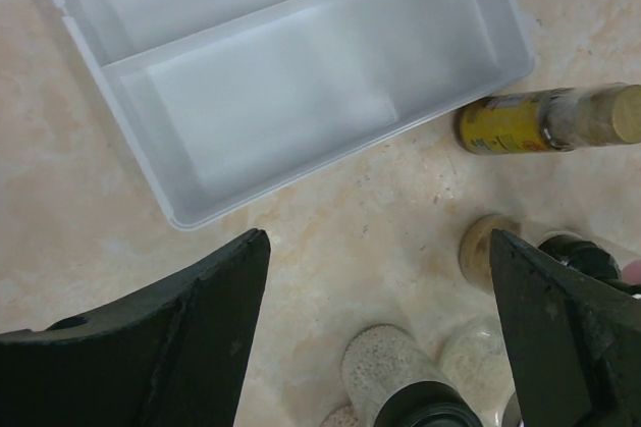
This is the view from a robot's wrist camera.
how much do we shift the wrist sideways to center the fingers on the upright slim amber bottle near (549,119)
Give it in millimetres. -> 95 right
